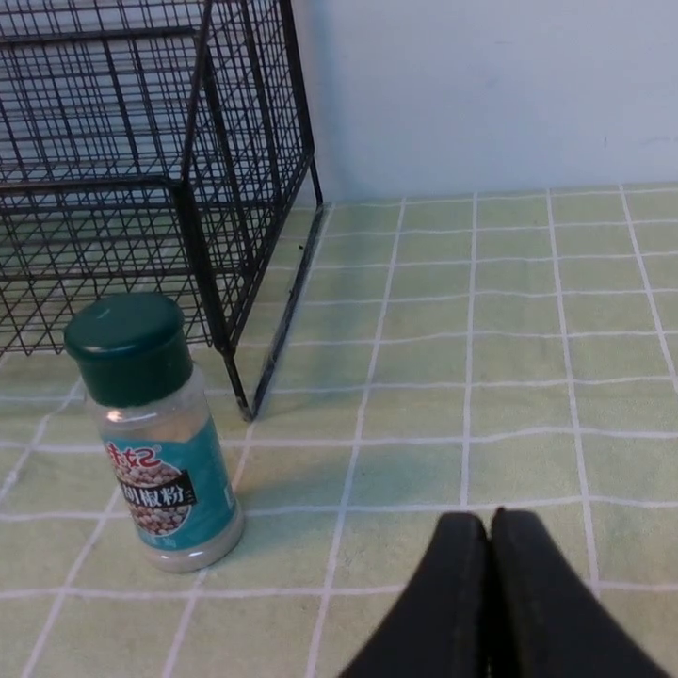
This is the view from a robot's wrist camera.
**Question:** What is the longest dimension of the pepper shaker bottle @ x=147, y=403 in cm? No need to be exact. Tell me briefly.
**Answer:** close to 11 cm

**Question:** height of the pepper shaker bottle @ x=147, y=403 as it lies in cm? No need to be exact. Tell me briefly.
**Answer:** Its top is 10 cm up.

